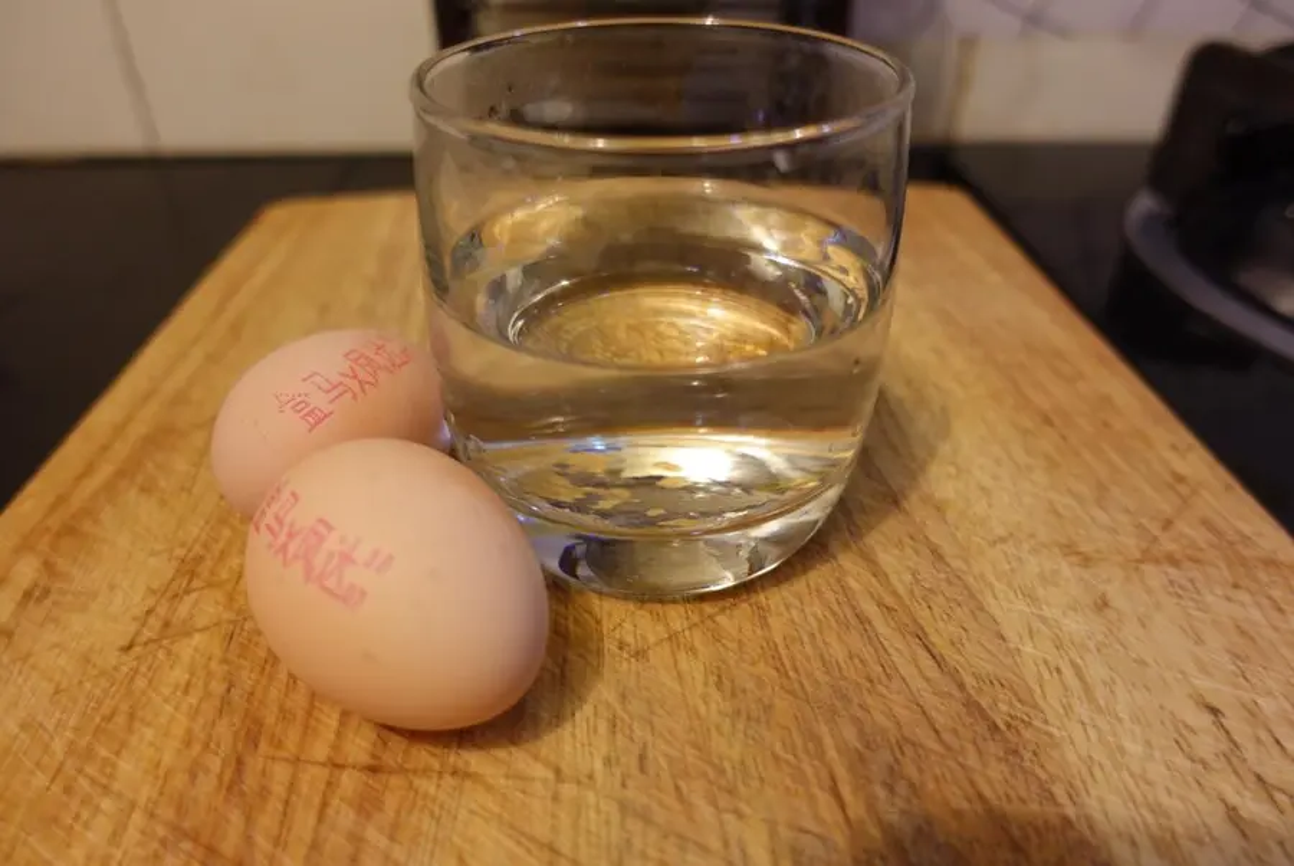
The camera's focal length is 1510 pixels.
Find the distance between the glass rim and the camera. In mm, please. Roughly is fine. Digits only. 229
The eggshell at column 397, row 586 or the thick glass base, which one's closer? eggshell
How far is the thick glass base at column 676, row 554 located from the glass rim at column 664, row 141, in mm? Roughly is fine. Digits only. 81
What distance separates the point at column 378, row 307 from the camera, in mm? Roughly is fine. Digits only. 388
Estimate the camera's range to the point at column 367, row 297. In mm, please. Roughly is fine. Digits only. 394
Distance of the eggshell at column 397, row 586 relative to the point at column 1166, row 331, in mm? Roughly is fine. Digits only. 226
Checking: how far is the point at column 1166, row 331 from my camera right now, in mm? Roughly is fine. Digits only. 374
